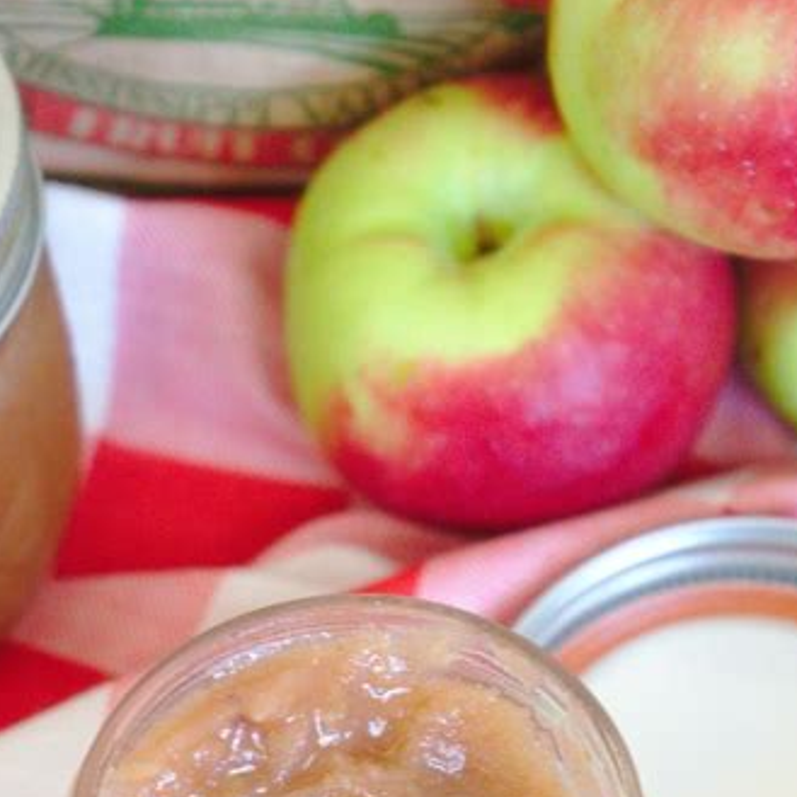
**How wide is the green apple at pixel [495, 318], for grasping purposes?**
Roughly 3.1 inches

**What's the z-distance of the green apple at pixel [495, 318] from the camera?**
Roughly 23.1 inches

